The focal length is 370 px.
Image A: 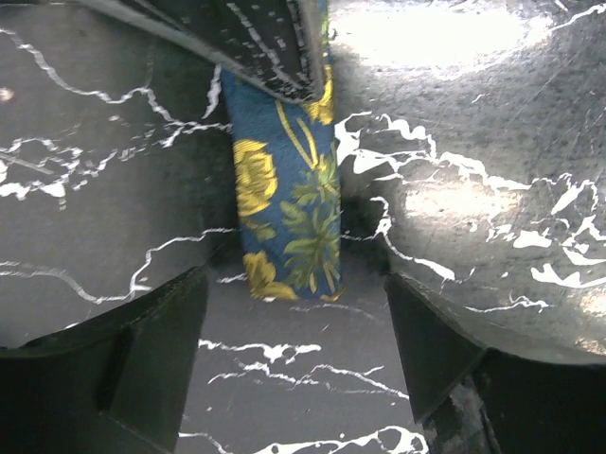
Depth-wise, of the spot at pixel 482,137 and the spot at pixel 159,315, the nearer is the spot at pixel 159,315.
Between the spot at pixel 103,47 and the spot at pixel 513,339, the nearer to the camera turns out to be the spot at pixel 513,339.
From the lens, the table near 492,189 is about 14 cm away.
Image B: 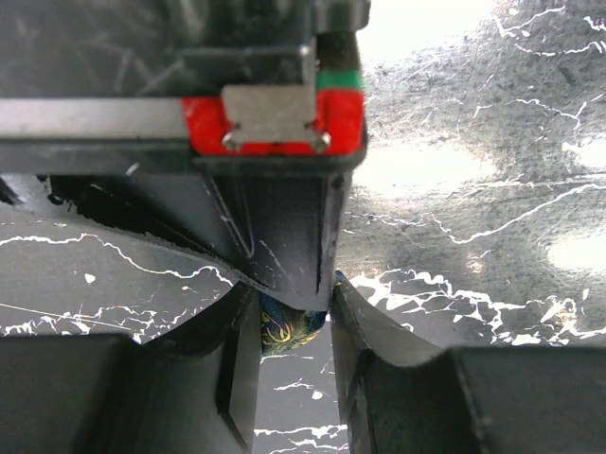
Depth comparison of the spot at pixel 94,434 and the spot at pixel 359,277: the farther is the spot at pixel 359,277.
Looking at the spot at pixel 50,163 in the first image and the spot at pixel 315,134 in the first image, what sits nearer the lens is the spot at pixel 315,134 in the first image.
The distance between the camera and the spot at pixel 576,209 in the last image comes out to 15 cm.
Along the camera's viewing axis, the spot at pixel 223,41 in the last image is 3 cm out.
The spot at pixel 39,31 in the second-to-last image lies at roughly 13 cm from the camera.
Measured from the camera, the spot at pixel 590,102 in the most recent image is 13 cm away.
